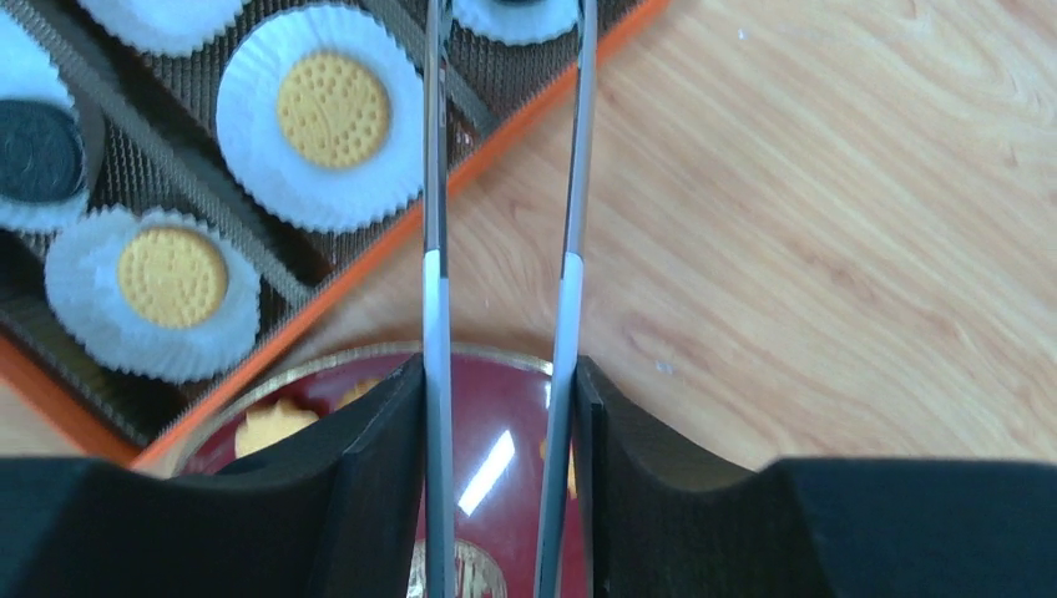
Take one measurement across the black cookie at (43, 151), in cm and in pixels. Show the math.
Physical size ≈ 4.3 cm
Edge pixels: (43, 104), (43, 202)
Size in the image = 202 - 104 = 98 px
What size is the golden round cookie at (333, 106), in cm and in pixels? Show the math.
Physical size ≈ 4.8 cm
Edge pixels: (333, 52), (333, 167)
Size in the image = 167 - 52 = 115 px
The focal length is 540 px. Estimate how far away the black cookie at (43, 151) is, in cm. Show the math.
Distance = focal length · physical size / size in the image = 540 · 4.3 / 98 = 23.7 cm
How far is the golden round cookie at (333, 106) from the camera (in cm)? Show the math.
Distance = focal length · physical size / size in the image = 540 · 4.8 / 115 = 22.5 cm
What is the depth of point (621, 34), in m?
0.20
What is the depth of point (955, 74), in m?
0.25
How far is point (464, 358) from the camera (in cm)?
26.5
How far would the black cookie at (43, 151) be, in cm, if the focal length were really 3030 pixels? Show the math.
Distance = focal length · physical size / size in the image = 3030 · 4.3 / 98 = 132.9 cm
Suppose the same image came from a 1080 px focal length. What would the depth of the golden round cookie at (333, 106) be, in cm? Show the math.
Distance = focal length · physical size / size in the image = 1080 · 4.8 / 115 = 45.1 cm
